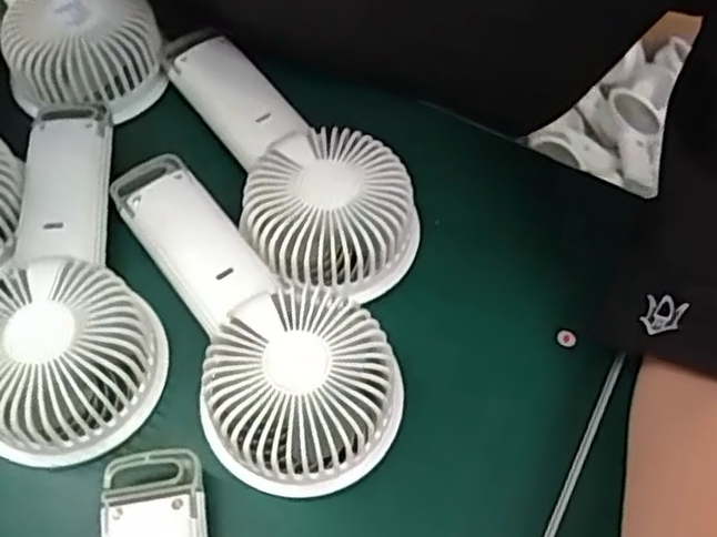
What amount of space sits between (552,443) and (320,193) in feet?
0.518

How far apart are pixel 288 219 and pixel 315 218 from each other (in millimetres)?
13

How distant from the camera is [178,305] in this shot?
0.365 metres

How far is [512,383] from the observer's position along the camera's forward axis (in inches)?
14.51

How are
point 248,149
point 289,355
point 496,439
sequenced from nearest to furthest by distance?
point 289,355 < point 496,439 < point 248,149

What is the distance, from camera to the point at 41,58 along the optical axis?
40.5 cm

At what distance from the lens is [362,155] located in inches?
14.56

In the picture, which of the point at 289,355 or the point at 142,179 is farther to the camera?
the point at 142,179

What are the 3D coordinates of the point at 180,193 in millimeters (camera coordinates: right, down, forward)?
(-87, -37, 369)

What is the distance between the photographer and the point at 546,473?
0.341 m

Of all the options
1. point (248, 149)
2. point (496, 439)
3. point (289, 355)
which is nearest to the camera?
point (289, 355)

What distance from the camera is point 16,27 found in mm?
408

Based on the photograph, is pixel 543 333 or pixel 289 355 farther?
pixel 543 333

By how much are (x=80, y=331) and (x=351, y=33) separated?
182 mm

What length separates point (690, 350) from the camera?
292mm

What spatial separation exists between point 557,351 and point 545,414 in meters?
0.033

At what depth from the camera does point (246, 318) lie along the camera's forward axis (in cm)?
33.0

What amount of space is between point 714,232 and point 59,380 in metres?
0.265

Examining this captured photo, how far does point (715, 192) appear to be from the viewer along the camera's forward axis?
275 millimetres

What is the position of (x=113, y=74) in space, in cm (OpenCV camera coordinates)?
(-13.1, -10.4, 40.6)

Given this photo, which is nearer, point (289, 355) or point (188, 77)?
point (289, 355)

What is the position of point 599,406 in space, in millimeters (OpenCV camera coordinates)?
(113, 65, 354)

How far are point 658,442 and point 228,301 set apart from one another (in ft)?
0.611
